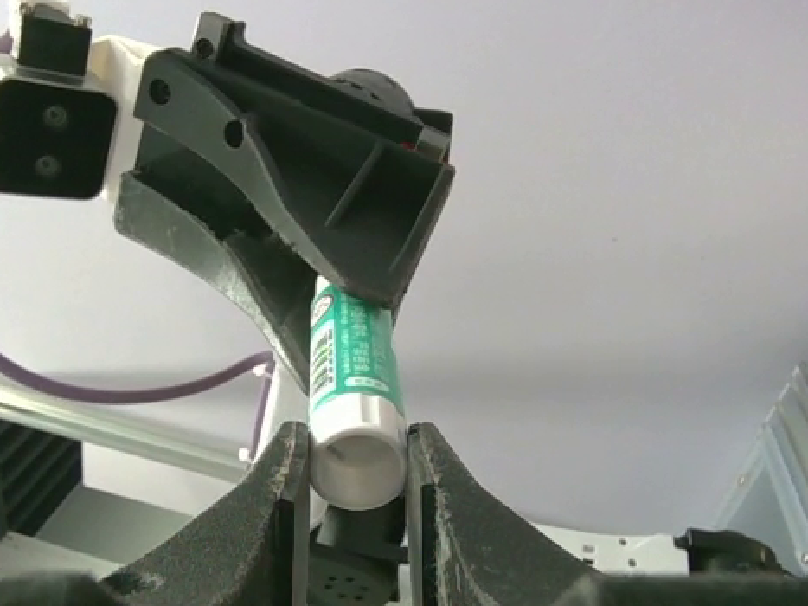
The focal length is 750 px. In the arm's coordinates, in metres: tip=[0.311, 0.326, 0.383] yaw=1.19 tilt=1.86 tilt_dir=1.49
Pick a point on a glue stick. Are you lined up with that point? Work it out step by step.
Glue stick: pixel (357, 411)
Going straight down, the gripper lands at: (362, 490)
Gap right in the image ~ 0.009 m
Gap up in the image ~ -0.016 m, after correcting for the viewing angle (in raw pixels, the point is above the landing spot)
Image right, in the arm's axes = (cos(yaw), sin(yaw)) = (cos(1.19), sin(1.19)) = (0.372, 0.928)
Image up, in the arm's axes = (-sin(yaw), cos(yaw)) = (-0.928, 0.372)
Move = gap right * image right + gap up * image up = 0.009 * (0.372, 0.928) + (-0.016) * (-0.928, 0.372) = (0.018, 0.002) m
Goal = tip + move = (0.311, 0.326) + (0.018, 0.002) = (0.329, 0.328) m
Distance to move = sqrt(0.018**2 + 0.002**2) = 0.018 m
Lined up (within 0.02 m)? 0.018 < 0.02, so yes
